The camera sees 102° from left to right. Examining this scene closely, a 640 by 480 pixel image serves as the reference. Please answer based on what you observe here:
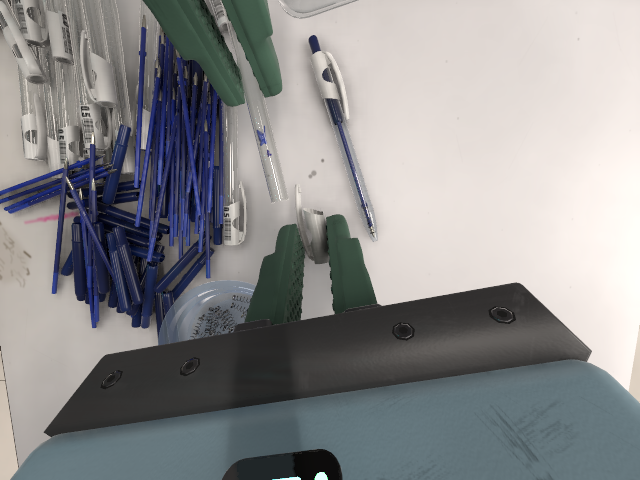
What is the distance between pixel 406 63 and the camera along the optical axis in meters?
0.17

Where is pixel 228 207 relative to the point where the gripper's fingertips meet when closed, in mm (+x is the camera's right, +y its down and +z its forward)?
(-61, -20, 31)

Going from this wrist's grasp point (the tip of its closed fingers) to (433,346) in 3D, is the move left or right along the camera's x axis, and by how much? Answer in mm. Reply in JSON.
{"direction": "right", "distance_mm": 26}

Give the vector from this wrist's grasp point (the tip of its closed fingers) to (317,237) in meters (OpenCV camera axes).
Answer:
(0.002, 0.002, -0.008)

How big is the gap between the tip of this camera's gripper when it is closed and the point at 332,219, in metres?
0.02

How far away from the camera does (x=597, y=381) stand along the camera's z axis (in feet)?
0.13

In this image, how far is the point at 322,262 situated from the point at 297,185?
0.151 feet

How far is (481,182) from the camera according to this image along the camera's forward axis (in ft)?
0.59

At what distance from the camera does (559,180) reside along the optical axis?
0.18m

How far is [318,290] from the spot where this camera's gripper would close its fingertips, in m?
0.06

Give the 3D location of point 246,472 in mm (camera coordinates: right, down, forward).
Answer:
(-11, 36, 40)

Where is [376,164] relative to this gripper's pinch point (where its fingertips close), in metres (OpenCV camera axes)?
(0.043, -0.050, 0.031)

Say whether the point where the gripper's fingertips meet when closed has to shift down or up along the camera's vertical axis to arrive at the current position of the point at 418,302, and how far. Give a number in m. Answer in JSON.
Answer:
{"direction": "down", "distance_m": 0.018}

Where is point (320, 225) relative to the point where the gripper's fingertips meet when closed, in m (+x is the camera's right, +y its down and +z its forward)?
(0.003, -0.005, -0.008)

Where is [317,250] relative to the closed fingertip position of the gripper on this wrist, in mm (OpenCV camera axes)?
(2, 9, -6)

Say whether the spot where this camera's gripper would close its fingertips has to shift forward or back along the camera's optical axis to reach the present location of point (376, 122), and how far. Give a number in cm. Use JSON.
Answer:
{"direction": "forward", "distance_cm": 2.7}

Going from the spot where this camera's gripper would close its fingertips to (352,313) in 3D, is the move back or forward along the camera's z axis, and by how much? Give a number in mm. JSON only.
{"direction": "back", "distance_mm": 88}

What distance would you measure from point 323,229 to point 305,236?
0.046 ft

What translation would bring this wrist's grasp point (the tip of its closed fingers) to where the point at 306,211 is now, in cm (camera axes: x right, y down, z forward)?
(-0.5, -1.3, -0.8)

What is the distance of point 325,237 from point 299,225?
0.02 m
